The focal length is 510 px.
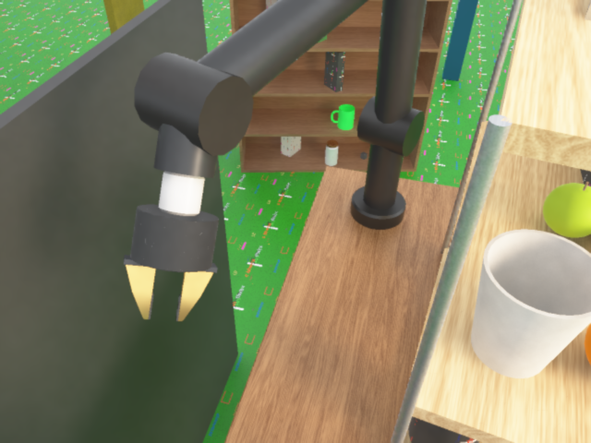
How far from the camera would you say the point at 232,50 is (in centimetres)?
50.7

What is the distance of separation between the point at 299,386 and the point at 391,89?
0.47 metres

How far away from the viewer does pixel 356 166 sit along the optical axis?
2555mm

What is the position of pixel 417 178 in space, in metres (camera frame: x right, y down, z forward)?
(0.603, -0.212, 2.510)

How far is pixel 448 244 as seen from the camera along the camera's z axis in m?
0.91

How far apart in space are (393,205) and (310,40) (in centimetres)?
47.9

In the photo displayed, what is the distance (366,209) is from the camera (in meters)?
0.96

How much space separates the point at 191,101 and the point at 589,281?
367mm

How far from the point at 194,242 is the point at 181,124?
114 mm

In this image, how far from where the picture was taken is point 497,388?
0.42m

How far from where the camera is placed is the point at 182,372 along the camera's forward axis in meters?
1.23

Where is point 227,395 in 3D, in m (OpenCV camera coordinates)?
(-0.217, 0.556, 1.626)

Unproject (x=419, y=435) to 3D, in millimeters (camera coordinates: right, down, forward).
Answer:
(149, 257, 612)

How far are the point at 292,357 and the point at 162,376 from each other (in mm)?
475

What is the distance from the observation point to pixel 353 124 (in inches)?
95.56

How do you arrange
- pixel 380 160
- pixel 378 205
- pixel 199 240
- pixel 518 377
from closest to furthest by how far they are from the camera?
1. pixel 518 377
2. pixel 199 240
3. pixel 380 160
4. pixel 378 205

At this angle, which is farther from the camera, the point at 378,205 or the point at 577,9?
the point at 378,205

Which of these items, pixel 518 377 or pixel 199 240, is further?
pixel 199 240

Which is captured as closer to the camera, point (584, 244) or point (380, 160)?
point (584, 244)

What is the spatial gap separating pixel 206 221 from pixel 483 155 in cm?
31.7

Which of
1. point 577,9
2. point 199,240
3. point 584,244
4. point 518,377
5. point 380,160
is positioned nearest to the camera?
point 577,9

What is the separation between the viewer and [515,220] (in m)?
0.58

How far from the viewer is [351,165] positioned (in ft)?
8.40
